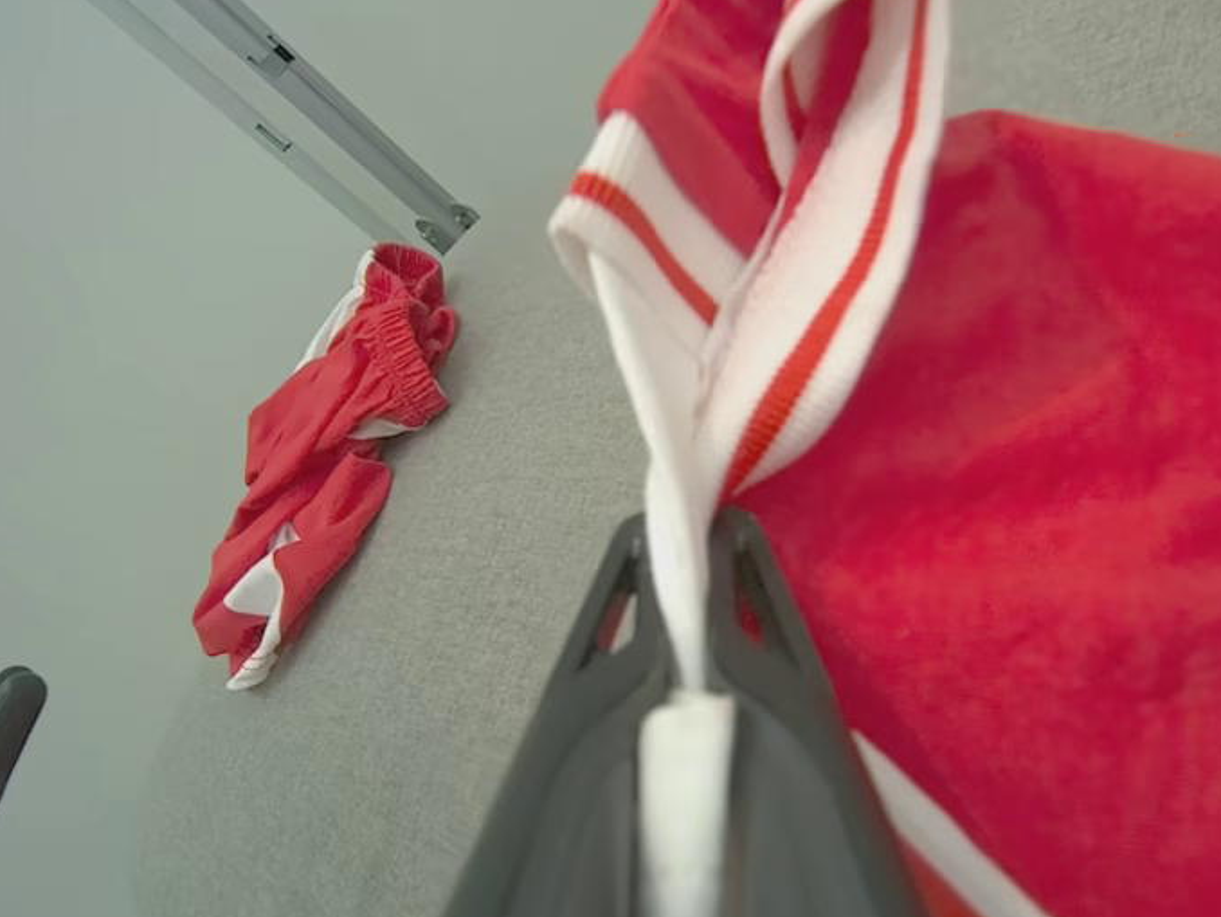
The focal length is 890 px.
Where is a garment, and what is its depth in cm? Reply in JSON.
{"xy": [355, 399], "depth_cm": 43.1}
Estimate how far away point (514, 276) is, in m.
0.488
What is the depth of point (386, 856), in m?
0.303
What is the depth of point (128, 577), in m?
0.840
